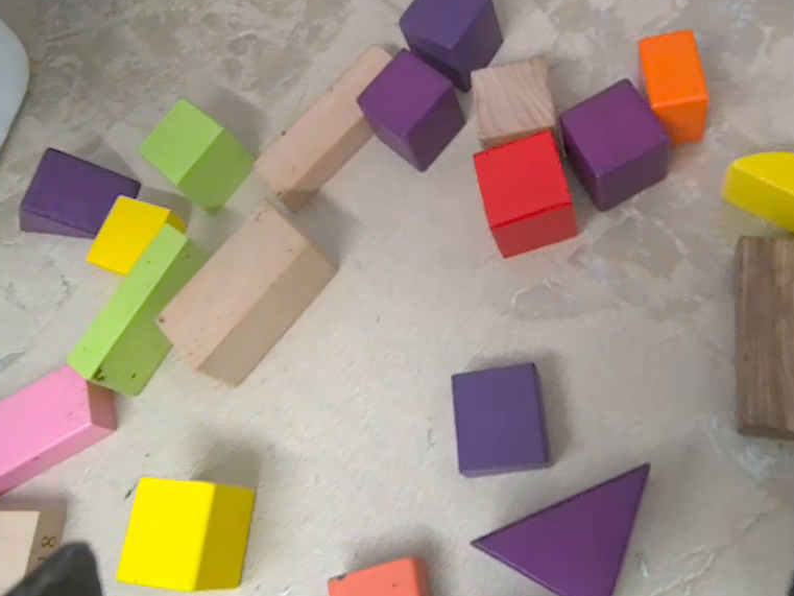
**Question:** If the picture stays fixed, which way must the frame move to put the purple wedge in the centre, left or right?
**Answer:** Right

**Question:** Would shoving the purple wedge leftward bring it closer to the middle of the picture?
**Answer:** Yes

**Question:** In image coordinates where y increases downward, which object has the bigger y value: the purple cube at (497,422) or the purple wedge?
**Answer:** The purple wedge

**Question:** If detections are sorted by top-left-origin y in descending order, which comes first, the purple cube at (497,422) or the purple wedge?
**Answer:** The purple wedge

